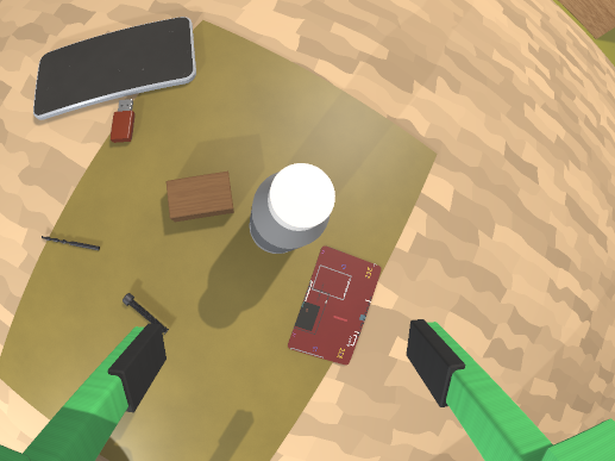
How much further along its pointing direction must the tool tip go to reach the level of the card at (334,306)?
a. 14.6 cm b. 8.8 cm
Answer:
a
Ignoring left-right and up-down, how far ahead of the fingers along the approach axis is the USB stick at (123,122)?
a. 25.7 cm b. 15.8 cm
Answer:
b
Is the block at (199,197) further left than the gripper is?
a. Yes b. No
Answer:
a
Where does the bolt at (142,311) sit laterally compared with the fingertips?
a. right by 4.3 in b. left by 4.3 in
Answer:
b
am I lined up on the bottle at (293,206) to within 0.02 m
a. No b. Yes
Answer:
a
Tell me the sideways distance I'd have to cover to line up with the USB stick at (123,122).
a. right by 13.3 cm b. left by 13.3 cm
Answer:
b
